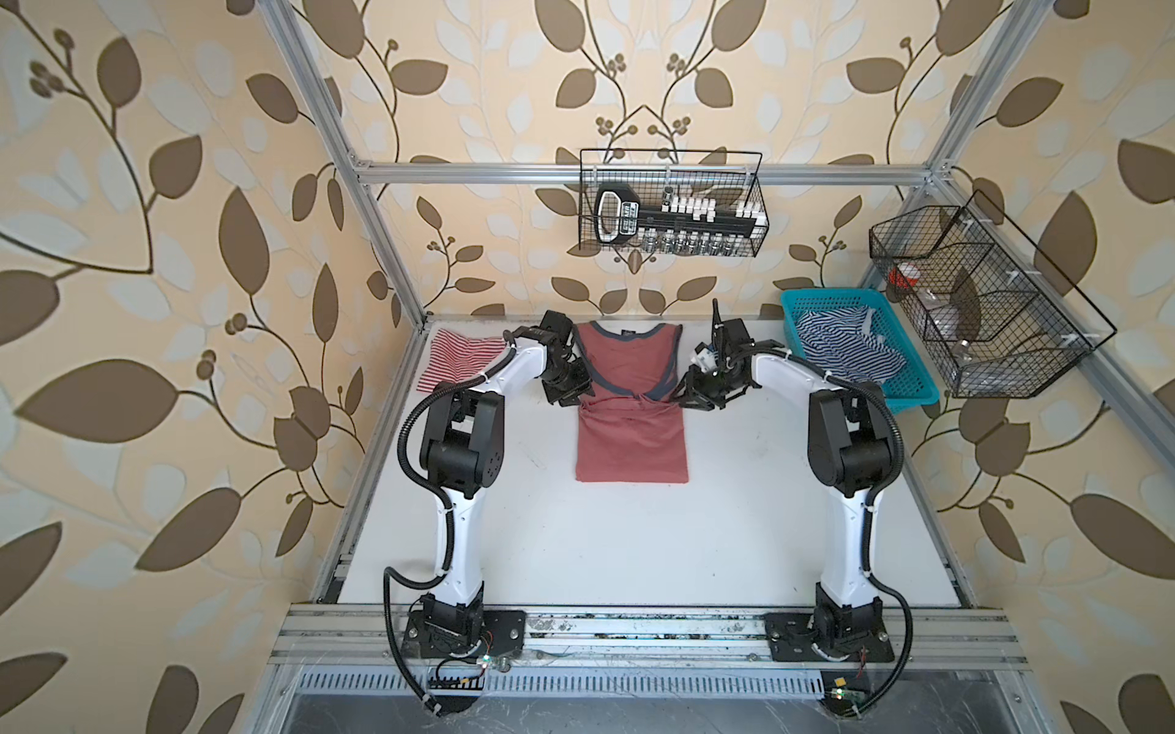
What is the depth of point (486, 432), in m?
0.564
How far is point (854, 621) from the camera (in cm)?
64.7
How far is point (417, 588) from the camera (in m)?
0.650
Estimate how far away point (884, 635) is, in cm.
75.0
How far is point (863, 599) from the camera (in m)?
0.644
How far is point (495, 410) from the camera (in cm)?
56.3
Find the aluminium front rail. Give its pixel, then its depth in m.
(354, 636), 0.770 m
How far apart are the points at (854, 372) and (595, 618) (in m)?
0.806
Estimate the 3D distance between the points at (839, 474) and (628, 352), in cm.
65.2
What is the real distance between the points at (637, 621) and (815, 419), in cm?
47.0
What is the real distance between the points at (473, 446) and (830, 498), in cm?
48.1
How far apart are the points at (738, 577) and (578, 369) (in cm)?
49.1
